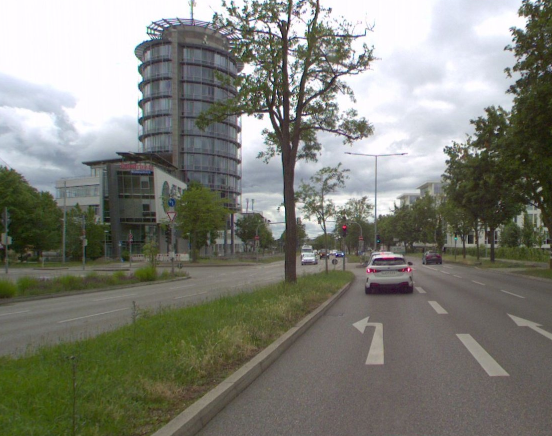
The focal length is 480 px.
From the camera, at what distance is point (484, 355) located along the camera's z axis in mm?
6356

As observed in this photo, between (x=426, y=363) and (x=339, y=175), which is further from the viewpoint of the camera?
(x=339, y=175)

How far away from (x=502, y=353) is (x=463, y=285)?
45.1 ft

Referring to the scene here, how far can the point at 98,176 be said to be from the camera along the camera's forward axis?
8410 cm

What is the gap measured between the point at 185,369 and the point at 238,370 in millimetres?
598

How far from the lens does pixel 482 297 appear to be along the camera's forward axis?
14.2 m

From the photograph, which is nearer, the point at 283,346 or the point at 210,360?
the point at 210,360

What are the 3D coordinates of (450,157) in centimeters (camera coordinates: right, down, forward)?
(1536, -535, 4055)

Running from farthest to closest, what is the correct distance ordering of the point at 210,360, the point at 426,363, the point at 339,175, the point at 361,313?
1. the point at 339,175
2. the point at 361,313
3. the point at 210,360
4. the point at 426,363

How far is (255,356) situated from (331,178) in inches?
813

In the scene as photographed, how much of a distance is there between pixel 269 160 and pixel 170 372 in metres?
14.1

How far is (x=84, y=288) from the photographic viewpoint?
25.0 metres

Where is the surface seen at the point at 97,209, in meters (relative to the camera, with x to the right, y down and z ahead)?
(-26.22, -0.97, 84.01)

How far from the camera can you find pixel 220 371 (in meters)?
6.12

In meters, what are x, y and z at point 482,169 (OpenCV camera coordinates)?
(12.15, -2.91, 26.74)

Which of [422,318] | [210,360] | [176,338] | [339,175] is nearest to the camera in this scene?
[210,360]

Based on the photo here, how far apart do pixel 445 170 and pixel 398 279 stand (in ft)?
87.3

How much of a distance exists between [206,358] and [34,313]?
36.6ft

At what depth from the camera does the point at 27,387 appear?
5.09 meters

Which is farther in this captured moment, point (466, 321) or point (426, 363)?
point (466, 321)

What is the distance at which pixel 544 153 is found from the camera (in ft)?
55.3

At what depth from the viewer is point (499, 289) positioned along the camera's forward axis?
16.5m

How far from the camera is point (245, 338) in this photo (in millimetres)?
7606
